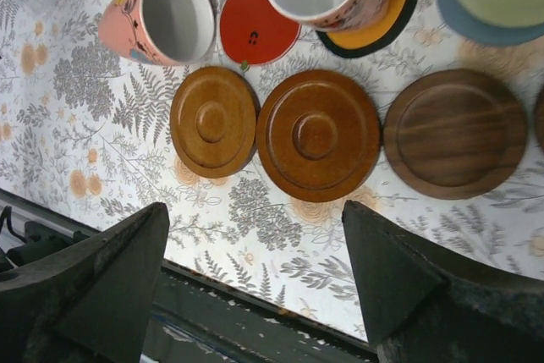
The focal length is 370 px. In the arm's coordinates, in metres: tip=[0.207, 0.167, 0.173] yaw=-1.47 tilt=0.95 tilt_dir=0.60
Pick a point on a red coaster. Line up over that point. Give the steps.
Red coaster: pixel (260, 35)
Where the gripper would land: (373, 173)
Offset right in the image ≈ -0.103 m
Offset up in the image ≈ 0.120 m
Image right, in the arm's axes = (cos(yaw), sin(yaw)) = (cos(-1.47), sin(-1.47)) = (0.101, -0.995)
Image up, in the arm's axes = (-sin(yaw), cos(yaw)) = (0.995, 0.101)
Move = offset right × image right + offset up × image up = -0.103 × (0.101, -0.995) + 0.120 × (0.995, 0.101) = (0.109, 0.115) m
Goal = tip + move = (0.207, 0.167) + (0.109, 0.115) = (0.316, 0.282) m
Length of the move = √(0.109² + 0.115²) = 0.158 m
Already lined up (within 0.02 m)? 0.158 ≥ 0.02, so no
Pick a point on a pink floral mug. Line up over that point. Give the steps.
Pink floral mug: pixel (157, 26)
Where the gripper would land: (373, 173)
Offset right in the image ≈ -0.180 m
Offset up in the image ≈ 0.129 m
Image right, in the arm's axes = (cos(yaw), sin(yaw)) = (cos(-1.47), sin(-1.47)) = (0.101, -0.995)
Image up, in the arm's axes = (-sin(yaw), cos(yaw)) = (0.995, 0.101)
Move = offset right × image right + offset up × image up = -0.180 × (0.101, -0.995) + 0.129 × (0.995, 0.101) = (0.110, 0.192) m
Goal = tip + move = (0.207, 0.167) + (0.110, 0.192) = (0.317, 0.359) m
Length of the move = √(0.110² + 0.192²) = 0.221 m
Already lined up (within 0.02 m)? 0.221 ≥ 0.02, so no
